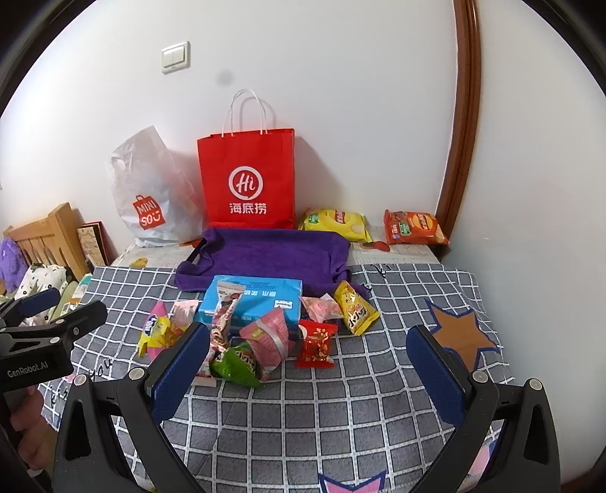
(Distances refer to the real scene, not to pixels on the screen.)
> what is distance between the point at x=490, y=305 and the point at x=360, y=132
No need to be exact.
In the real scene, the point at x=490, y=305 and the point at x=360, y=132 are separated by 56 centimeters, point to point.
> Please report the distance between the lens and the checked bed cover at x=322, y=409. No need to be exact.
From where the picture was taken, the checked bed cover at x=322, y=409 is about 25 centimeters away.
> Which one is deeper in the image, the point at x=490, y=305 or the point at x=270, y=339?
Of the point at x=270, y=339 and the point at x=490, y=305, the more remote from the camera is the point at x=490, y=305.
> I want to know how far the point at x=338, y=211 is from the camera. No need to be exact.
The camera's distance to the point at x=338, y=211 comes out to 64 centimeters.
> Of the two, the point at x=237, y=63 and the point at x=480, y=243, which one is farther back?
Between the point at x=237, y=63 and the point at x=480, y=243, the one lying at greater depth is the point at x=480, y=243.
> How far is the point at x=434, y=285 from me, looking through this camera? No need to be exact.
The image puts the point at x=434, y=285 at a depth of 46 centimeters.
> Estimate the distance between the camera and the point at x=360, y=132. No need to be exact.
From the look of it, the point at x=360, y=132 is 54 centimeters from the camera.
